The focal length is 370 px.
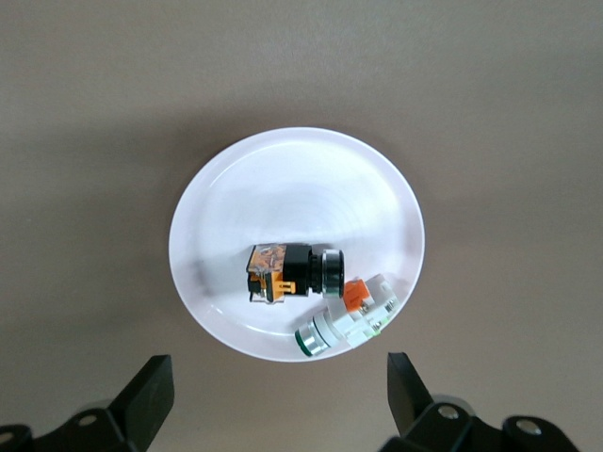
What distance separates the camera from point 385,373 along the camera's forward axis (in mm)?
331

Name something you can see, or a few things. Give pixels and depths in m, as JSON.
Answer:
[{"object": "switch", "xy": [287, 273], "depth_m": 0.247}]

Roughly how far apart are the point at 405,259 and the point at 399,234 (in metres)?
0.021

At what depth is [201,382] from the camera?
0.318 meters

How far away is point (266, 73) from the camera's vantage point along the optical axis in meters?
0.238

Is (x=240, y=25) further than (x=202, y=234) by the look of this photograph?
No

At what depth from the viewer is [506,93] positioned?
25.5 cm

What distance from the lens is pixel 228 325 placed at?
11.38 inches

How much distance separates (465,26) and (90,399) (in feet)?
1.357

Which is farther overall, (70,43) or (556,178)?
(556,178)

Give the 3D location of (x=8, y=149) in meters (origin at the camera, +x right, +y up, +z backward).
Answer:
(-0.196, 0.052, -0.240)

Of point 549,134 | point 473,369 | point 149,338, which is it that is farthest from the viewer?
point 473,369

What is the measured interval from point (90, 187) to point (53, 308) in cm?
10.6

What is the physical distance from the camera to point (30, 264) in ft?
0.881

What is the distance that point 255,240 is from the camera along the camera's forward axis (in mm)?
275

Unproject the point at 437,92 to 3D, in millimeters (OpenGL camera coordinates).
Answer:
(93, 93, -251)

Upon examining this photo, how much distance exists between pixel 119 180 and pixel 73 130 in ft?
0.136

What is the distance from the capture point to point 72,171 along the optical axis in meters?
0.249
